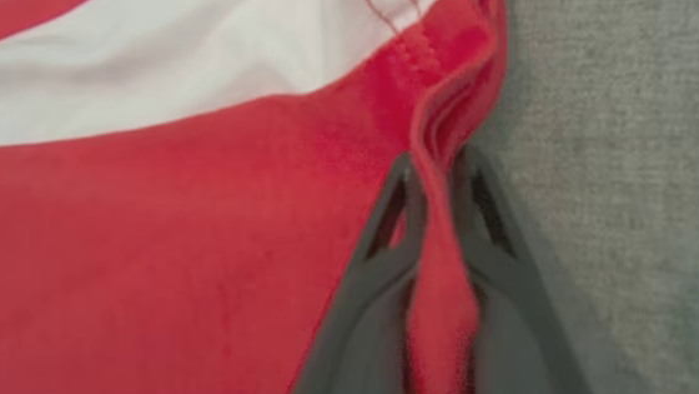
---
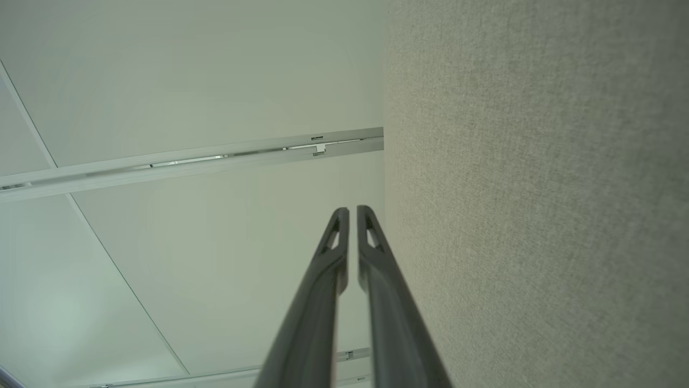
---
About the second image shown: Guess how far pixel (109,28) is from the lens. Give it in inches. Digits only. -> 20.4
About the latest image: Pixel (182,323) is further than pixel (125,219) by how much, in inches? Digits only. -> 6.9
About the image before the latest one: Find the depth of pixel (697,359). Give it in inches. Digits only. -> 3.0
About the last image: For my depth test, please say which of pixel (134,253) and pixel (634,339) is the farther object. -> pixel (134,253)
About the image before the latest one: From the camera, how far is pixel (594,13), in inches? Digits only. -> 3.4
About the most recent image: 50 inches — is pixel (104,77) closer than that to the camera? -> Yes.
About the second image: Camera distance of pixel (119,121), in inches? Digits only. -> 23.2
